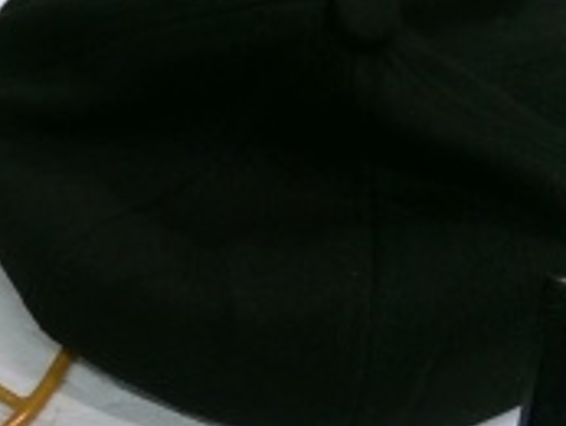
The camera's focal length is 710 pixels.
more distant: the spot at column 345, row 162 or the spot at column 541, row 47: The spot at column 541, row 47.
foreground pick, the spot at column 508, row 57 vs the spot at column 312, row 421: The spot at column 312, row 421.
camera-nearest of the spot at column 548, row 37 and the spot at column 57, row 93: The spot at column 57, row 93.
